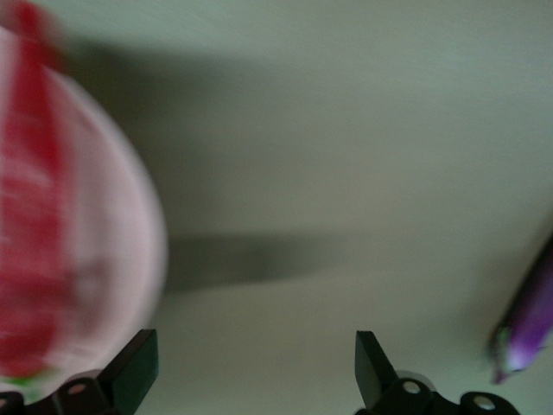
fingertips to the chili located at [30, 251] under 0.06 m? Answer yes or no.
no
